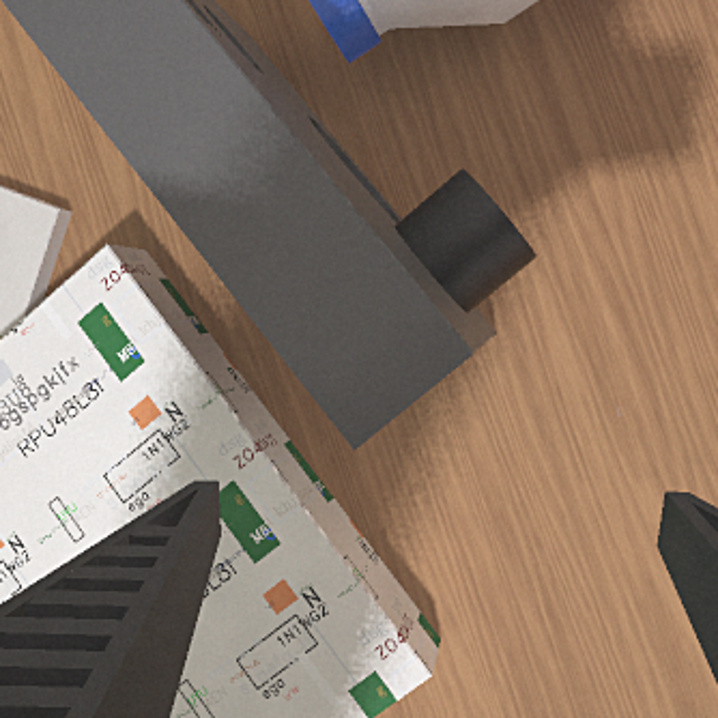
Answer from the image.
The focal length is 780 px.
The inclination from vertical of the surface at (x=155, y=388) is 90 deg.
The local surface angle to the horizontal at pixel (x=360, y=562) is 89 deg.
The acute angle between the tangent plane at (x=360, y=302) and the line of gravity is 90 deg.
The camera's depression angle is 78 deg.
